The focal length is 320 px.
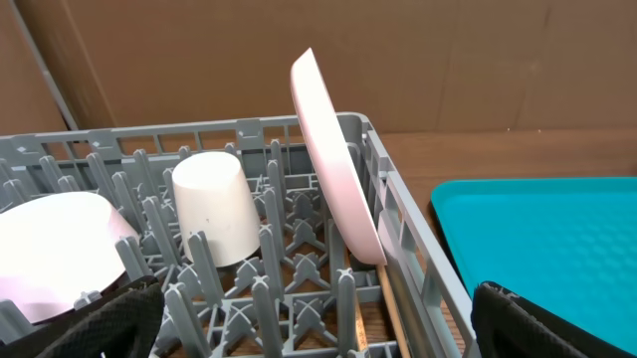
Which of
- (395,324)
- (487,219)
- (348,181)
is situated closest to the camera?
(348,181)

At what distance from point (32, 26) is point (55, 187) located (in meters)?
0.326

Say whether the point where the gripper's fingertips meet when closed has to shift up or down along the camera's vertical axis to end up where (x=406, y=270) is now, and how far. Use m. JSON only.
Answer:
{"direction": "down", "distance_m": 0.032}

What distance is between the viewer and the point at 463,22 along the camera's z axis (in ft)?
1.632

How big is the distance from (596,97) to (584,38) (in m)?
0.116

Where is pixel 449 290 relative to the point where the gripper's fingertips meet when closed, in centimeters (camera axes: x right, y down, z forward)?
(6.7, 2.3, 6.9)

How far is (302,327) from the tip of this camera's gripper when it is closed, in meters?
0.167

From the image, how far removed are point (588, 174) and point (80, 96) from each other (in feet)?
2.760

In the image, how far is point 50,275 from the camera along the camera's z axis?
222mm

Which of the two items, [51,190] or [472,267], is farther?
[51,190]

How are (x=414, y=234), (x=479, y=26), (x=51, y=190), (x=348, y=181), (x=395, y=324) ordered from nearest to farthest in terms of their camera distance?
1. (x=348, y=181)
2. (x=414, y=234)
3. (x=395, y=324)
4. (x=51, y=190)
5. (x=479, y=26)

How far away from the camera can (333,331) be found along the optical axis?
0.250m

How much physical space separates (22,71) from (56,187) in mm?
291

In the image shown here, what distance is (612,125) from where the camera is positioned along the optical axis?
584 millimetres

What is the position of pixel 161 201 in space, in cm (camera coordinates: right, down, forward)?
(-19.6, 2.7, 39.9)

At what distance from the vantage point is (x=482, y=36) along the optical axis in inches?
19.98

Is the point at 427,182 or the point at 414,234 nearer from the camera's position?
the point at 414,234

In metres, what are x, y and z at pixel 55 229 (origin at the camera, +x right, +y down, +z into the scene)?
(-0.197, 0.037, 0.238)

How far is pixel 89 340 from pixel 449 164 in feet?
1.622

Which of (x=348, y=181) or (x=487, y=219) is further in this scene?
(x=487, y=219)

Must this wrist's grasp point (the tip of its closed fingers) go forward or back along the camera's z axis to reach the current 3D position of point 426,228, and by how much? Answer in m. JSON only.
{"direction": "forward", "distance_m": 0.115}

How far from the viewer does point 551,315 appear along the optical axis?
0.071 m

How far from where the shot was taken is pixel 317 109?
0.187 meters

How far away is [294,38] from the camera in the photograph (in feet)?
1.703

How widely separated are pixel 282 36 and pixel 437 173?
32.5 centimetres

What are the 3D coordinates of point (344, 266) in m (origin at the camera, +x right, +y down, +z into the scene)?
(0.020, 0.069, 0.257)

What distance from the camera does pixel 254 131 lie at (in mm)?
421
